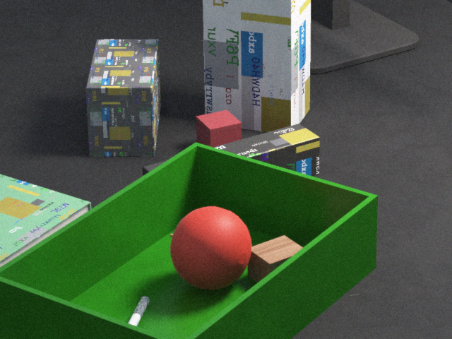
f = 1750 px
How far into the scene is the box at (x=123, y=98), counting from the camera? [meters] 1.78
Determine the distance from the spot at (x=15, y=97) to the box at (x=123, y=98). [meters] 0.21
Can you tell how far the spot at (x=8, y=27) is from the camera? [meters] 2.13
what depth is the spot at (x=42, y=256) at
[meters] 1.50
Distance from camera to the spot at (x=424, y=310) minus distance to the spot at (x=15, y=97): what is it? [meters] -0.41
